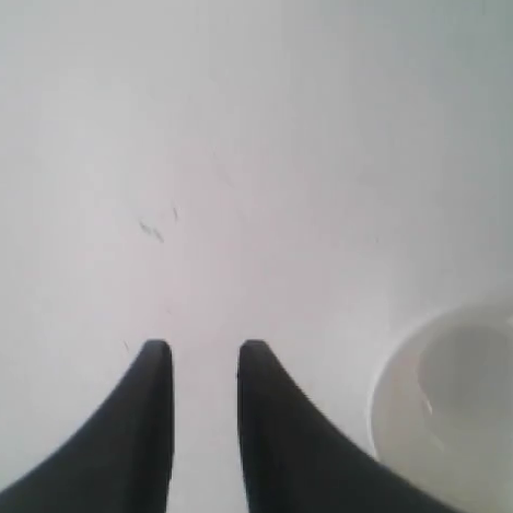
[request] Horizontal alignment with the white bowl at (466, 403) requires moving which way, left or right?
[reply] right
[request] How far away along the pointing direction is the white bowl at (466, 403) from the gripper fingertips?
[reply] 5.3in
